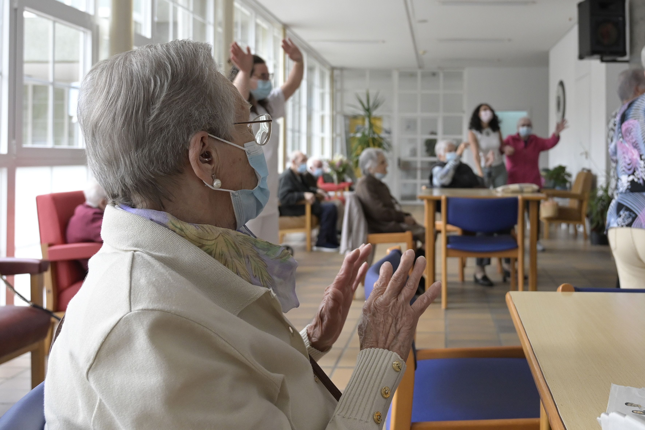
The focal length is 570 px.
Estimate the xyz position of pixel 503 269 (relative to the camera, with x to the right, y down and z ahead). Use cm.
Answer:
(159, 48, 496)

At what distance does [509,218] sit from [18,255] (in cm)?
326

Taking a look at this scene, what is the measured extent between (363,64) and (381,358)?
13169 millimetres

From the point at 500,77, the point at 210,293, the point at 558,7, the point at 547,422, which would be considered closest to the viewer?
the point at 210,293

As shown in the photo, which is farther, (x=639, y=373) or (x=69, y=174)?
(x=69, y=174)

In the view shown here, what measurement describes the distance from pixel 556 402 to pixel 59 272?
2.75m

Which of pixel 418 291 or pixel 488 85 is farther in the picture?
pixel 488 85

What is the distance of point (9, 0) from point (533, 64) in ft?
40.2

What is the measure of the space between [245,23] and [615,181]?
5.15m

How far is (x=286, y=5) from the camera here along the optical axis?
327 inches

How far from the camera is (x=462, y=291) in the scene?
4.58 m

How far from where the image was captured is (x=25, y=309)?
7.38 ft

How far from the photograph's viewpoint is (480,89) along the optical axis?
44.7 feet

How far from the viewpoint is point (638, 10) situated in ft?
23.0

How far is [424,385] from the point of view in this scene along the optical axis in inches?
61.0

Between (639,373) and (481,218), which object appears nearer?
(639,373)

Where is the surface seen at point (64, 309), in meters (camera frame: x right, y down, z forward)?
(-1.34, 0.49, 2.95)

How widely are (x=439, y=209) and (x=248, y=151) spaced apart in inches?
153

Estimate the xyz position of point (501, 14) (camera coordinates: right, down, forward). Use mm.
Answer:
(2743, -3068, 8672)

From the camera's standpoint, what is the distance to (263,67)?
2.98m

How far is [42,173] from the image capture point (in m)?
3.76

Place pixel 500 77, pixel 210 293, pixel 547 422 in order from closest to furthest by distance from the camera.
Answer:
pixel 210 293 → pixel 547 422 → pixel 500 77

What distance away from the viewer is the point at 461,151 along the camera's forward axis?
5320mm
